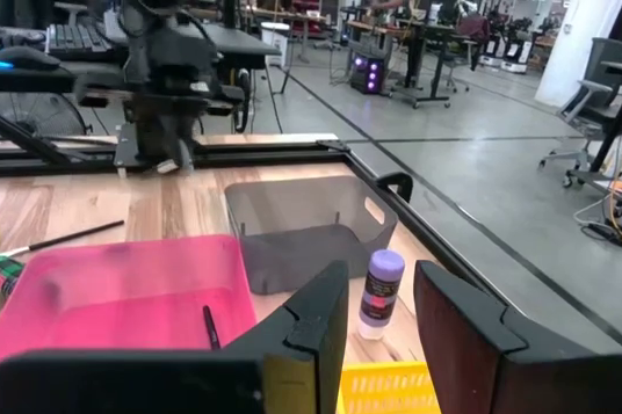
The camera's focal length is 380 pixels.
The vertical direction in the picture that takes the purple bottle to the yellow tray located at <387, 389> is down.
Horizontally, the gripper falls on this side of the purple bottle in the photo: left
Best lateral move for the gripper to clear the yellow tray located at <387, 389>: left.
